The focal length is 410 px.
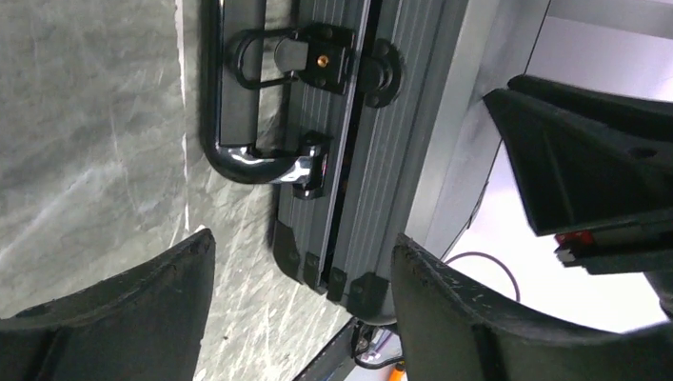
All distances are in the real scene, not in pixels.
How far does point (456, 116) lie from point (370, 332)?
0.457 meters

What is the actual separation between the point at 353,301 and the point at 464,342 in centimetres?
19.8

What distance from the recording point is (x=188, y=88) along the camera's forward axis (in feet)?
0.623

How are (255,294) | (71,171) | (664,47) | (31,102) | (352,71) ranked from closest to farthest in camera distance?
1. (31,102)
2. (71,171)
3. (352,71)
4. (255,294)
5. (664,47)

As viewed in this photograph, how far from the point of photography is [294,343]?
41.2cm

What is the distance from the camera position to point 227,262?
267 millimetres

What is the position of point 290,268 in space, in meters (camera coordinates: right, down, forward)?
(-0.032, 0.054, 0.285)

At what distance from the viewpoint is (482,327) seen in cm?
6.8

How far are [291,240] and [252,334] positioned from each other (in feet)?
0.358

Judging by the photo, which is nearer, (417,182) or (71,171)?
(71,171)

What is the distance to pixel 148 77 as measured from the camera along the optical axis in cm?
17.1

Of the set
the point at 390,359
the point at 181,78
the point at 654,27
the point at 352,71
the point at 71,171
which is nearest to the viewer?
the point at 71,171

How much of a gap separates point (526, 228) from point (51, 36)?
0.804 meters

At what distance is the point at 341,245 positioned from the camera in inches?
10.01

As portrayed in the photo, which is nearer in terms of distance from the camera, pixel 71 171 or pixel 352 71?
pixel 71 171

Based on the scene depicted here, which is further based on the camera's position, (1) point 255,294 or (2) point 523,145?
(1) point 255,294

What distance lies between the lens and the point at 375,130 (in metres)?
0.216

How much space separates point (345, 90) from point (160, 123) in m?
0.093

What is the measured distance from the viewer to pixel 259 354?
356 mm

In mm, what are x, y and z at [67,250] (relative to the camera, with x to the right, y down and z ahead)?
(-114, 25, 168)

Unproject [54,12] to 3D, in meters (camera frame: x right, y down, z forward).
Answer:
(-0.095, -0.060, 0.133)

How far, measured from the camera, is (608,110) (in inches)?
8.03

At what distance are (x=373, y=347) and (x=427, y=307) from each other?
569mm
